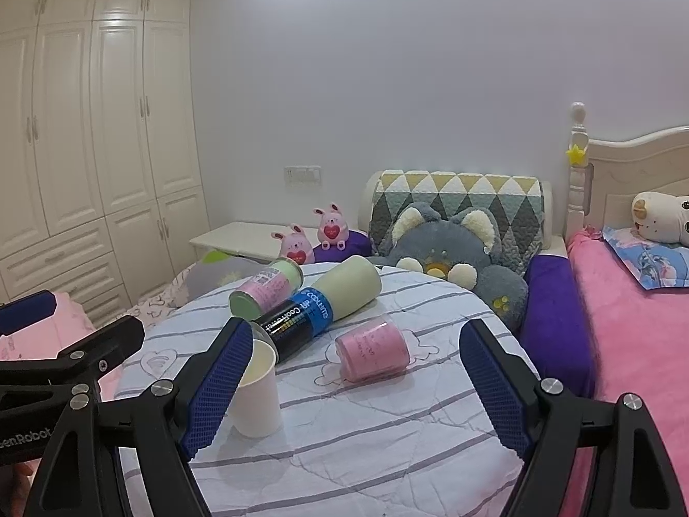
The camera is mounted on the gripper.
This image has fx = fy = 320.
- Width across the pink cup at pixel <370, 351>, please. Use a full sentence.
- From the image, the width of the pink cup at pixel <370, 351> is estimated at 7.4 centimetres.
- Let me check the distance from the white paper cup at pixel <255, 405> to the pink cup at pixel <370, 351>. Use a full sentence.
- The actual distance between the white paper cup at pixel <255, 405> and the pink cup at pixel <370, 351> is close to 13.6 centimetres.
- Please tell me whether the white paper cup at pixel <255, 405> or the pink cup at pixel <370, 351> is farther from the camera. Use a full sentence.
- Depth comparison of the white paper cup at pixel <255, 405> and the pink cup at pixel <370, 351>: the farther is the pink cup.
